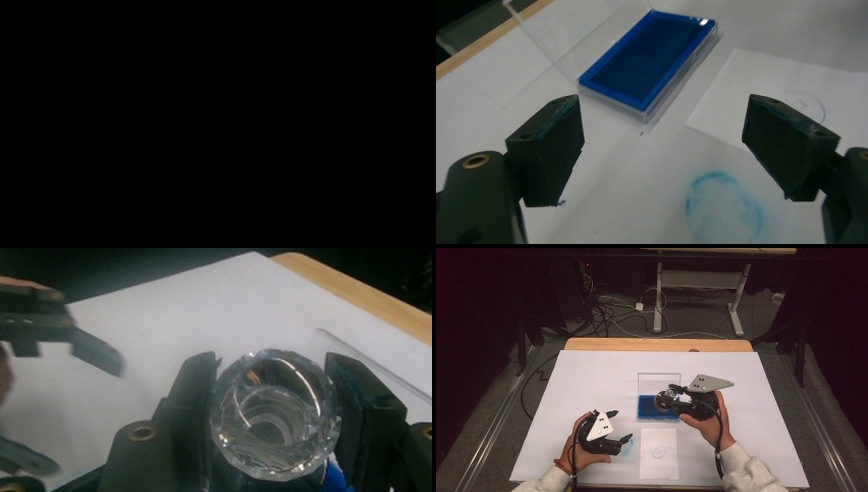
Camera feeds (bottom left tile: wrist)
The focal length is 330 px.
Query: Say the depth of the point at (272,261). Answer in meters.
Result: 0.560m or so.
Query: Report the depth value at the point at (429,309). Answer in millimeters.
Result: About 1656mm.
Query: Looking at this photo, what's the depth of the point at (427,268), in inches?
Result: Estimated at 63.0in.
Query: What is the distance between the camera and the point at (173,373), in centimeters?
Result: Somewhere near 35.5cm.
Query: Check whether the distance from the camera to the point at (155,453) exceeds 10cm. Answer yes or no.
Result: no
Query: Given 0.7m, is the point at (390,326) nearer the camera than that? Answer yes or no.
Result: yes
